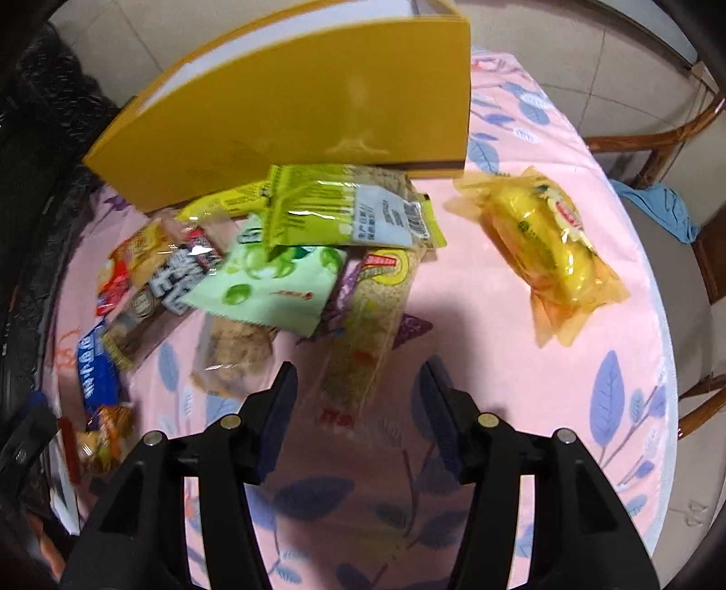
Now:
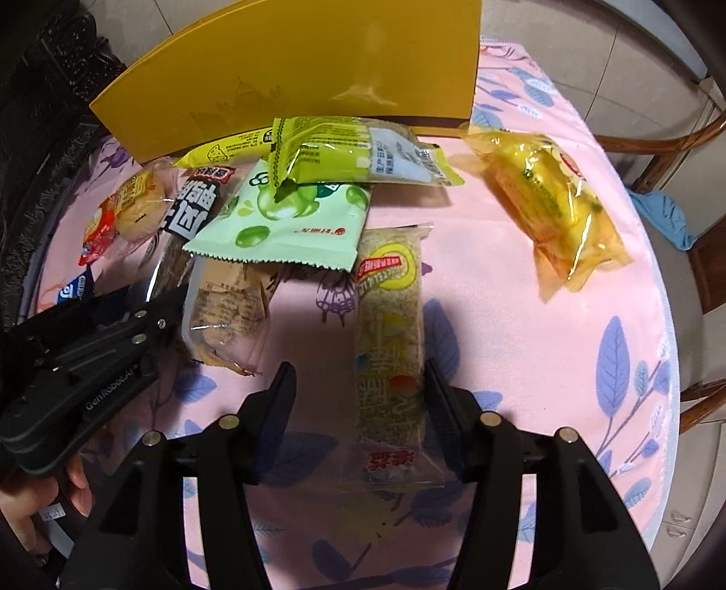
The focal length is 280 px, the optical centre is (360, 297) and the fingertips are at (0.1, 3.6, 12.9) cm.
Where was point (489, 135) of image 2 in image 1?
[483, 184]
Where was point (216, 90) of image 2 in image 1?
[209, 147]
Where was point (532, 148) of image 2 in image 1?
[528, 195]
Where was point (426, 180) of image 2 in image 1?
[408, 244]
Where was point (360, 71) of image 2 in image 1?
[349, 125]
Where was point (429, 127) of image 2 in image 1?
[424, 170]
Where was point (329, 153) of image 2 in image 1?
[313, 221]
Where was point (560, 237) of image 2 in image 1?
[555, 286]
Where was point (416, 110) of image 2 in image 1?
[409, 156]
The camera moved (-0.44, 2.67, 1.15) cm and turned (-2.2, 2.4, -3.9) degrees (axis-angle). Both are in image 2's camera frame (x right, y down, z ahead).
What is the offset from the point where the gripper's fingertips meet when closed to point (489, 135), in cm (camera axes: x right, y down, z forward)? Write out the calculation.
In image 1: (483, 184)
Lens distortion: too large to triangulate
Depth ≈ 12.9 cm
Right of the camera ≈ 7.5 cm
Down from the camera ≈ -9.4 cm
From the fingertips = (right, down, depth) − fingertips = (7.5, -9.4, 12.9) − (0.1, 3.6, 12.9) = (7.4, -13.0, 0.0) cm
Between the fingers? no
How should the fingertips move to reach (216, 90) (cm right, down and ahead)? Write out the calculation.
In image 1: (209, 147)
Lens distortion: too large to triangulate
Depth ≈ 13.5 cm
Right of the camera ≈ -10.1 cm
Down from the camera ≈ -14.5 cm
From the fingertips = (right, down, depth) − fingertips = (-10.1, -14.5, 13.5) − (0.1, 3.6, 12.9) = (-10.2, -18.1, 0.6) cm
Between the fingers? no
